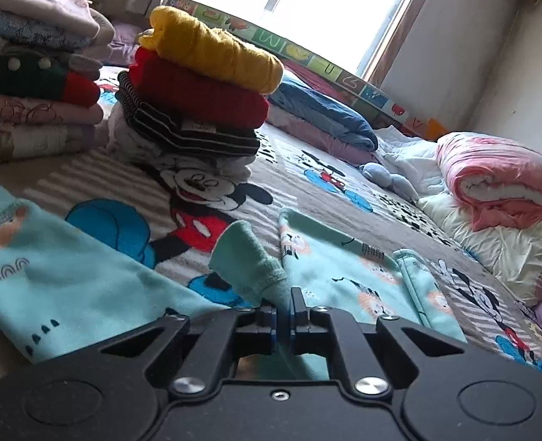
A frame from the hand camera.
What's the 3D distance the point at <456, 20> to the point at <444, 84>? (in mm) Around 475 millimetres.
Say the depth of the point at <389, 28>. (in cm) Close to 152.9 centimetres.
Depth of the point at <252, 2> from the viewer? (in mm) The point at <252, 2> sits about 1432 millimetres away.
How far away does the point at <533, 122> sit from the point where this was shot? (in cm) The depth is 121.9 centimetres.
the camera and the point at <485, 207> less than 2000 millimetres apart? Yes.
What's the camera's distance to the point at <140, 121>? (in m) 0.341 metres from the camera.
